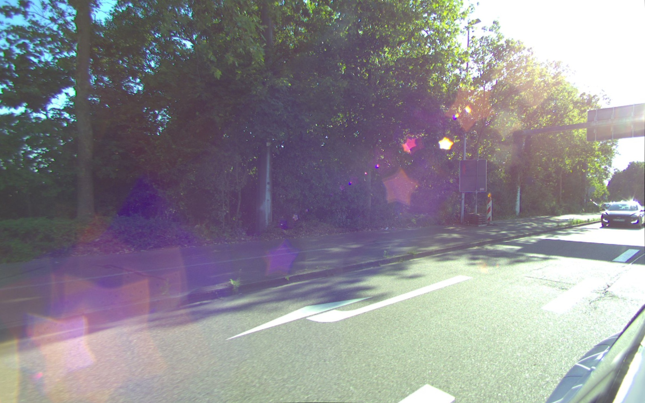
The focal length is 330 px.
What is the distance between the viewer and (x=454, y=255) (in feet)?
28.7

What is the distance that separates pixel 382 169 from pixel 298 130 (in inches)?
261

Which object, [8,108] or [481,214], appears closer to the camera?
[8,108]

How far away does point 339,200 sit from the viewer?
40.7 feet

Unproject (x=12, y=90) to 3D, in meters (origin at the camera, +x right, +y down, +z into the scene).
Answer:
(-6.30, -2.12, 6.88)

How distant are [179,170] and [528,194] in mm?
26827

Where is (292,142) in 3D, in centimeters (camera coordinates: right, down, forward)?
(-81, -166, 1044)

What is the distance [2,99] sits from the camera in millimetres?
7763

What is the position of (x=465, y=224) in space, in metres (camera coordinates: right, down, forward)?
(7.11, 1.26, 16.08)

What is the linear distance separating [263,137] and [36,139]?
4.87 metres

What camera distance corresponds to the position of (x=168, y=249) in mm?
7879

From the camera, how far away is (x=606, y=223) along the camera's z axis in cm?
2034

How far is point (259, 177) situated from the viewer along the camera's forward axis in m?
10.6

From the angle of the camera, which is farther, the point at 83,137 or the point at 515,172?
the point at 515,172

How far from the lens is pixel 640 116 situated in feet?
64.5

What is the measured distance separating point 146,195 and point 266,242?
3.46 m

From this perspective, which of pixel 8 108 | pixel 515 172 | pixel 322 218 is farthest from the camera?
pixel 515 172

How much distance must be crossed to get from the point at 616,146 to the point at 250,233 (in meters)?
73.6

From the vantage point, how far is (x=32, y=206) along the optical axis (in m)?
8.05

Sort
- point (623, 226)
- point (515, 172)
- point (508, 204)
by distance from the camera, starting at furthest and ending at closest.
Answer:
point (515, 172)
point (508, 204)
point (623, 226)

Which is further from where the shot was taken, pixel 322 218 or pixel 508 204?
pixel 508 204

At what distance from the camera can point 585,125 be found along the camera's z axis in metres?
22.0

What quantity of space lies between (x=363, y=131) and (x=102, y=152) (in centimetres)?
808
